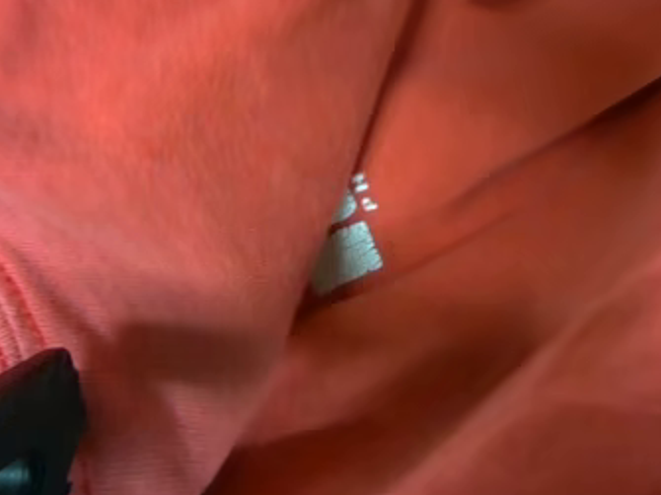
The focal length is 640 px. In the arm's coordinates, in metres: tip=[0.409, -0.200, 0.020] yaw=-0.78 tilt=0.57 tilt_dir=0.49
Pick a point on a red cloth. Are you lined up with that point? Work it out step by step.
Red cloth: at (634, 16)
Where the gripper would land: (365, 347)
Gap right in the picture ≈ 0.055 m
Gap up in the picture ≈ 0.065 m
Picture right, in the arm's axes = (cos(yaw), sin(yaw)) = (cos(-0.78), sin(-0.78)) = (0.711, -0.703)
Picture up, in the arm's axes = (-sin(yaw), cos(yaw)) = (0.703, 0.711)
Move = gap right × picture right + gap up × picture up = 0.055 × (0.711, -0.703) + 0.065 × (0.703, 0.711) = (0.085, 0.008) m
New position = tip + move = (0.409, -0.200) + (0.085, 0.008) = (0.494, -0.192) m
Length of the move = √(0.085² + 0.008²) = 0.085 m
Lined up (within 0.02 m)? 0.085 ≥ 0.02, so no
